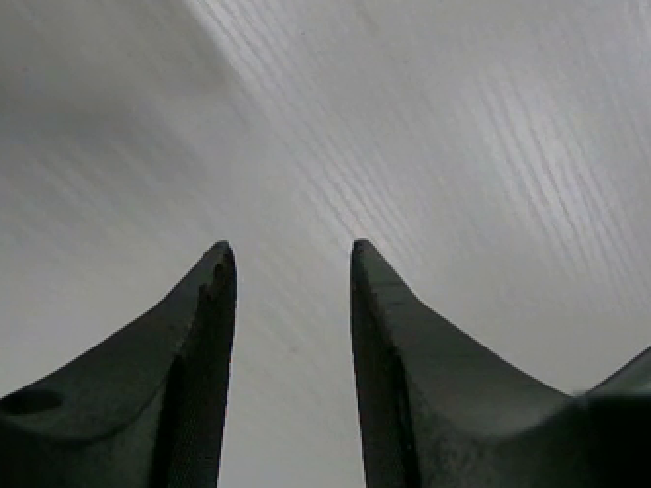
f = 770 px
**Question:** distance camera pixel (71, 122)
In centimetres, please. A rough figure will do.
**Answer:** approximately 16 cm

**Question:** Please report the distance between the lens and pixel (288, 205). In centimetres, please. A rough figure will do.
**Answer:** approximately 20 cm

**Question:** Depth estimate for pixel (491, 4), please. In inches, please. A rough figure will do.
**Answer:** approximately 7 in

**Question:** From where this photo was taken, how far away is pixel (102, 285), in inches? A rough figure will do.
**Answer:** approximately 8 in

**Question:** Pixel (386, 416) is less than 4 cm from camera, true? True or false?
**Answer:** false

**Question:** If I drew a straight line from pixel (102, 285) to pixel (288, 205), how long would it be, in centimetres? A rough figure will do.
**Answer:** approximately 5 cm

